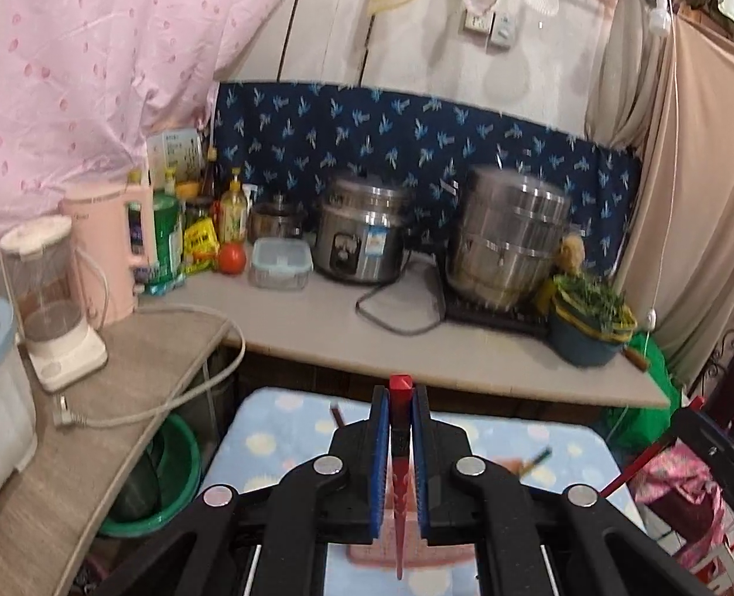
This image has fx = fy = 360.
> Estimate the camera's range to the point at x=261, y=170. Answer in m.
Roughly 1.141 m.
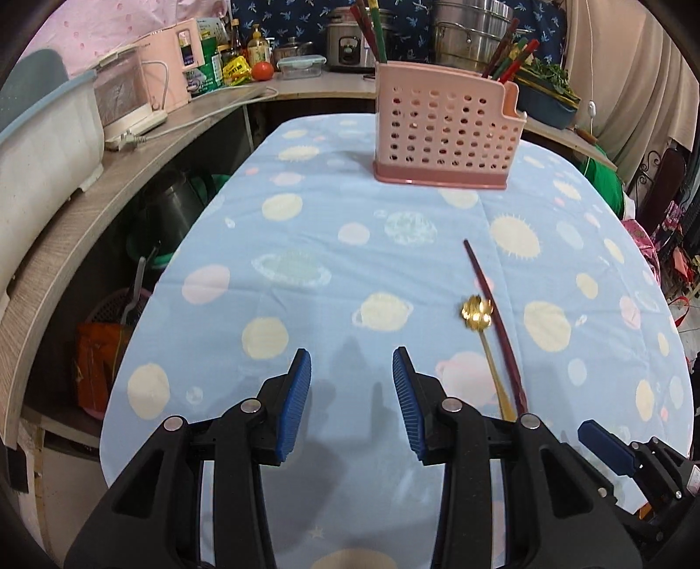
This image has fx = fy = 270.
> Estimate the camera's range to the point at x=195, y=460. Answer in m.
Roughly 0.060 m.
